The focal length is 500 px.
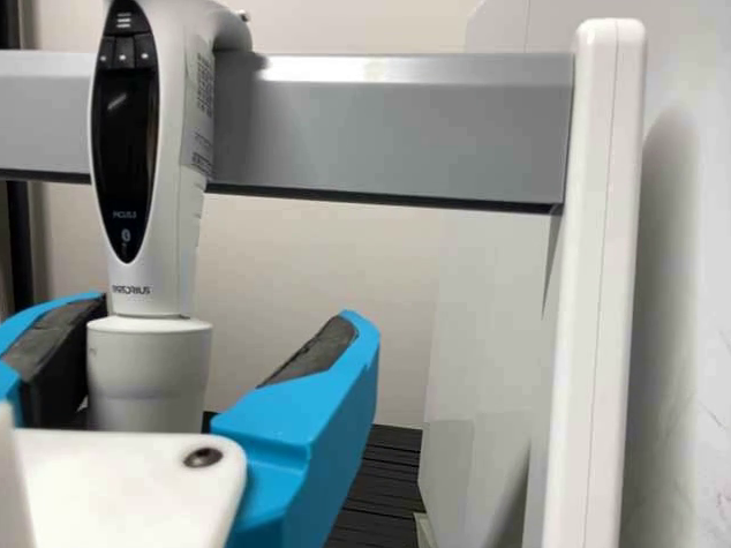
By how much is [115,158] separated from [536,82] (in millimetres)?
130

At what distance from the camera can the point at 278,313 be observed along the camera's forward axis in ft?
2.870

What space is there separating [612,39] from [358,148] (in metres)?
0.085

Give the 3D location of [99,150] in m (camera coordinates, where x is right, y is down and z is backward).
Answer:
(-0.075, -0.035, -0.144)

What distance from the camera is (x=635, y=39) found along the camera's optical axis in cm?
15.5

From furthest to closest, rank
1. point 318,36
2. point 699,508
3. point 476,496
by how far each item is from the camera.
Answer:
point 318,36 → point 476,496 → point 699,508

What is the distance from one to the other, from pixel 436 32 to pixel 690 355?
2.409ft

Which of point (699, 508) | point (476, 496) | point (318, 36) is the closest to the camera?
point (699, 508)

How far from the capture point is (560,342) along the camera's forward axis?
0.495ft

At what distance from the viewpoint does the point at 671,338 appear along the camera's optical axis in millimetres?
168

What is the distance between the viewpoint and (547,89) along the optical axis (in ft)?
0.534

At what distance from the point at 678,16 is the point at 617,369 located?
123mm

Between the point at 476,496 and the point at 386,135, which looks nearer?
the point at 386,135

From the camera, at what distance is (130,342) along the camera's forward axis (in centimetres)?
12.3

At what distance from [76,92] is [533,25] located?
0.243 meters

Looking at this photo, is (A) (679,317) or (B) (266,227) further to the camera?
(B) (266,227)

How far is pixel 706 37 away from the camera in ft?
0.527

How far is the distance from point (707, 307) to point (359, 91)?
0.426 ft

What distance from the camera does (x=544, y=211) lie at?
17.3 cm

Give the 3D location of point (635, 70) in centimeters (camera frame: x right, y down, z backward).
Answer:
(8.1, -6.1, -15.4)

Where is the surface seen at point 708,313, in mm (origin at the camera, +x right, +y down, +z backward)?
(104, 12, -155)

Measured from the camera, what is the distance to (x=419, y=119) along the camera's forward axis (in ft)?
0.555

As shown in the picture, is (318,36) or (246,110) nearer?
(246,110)
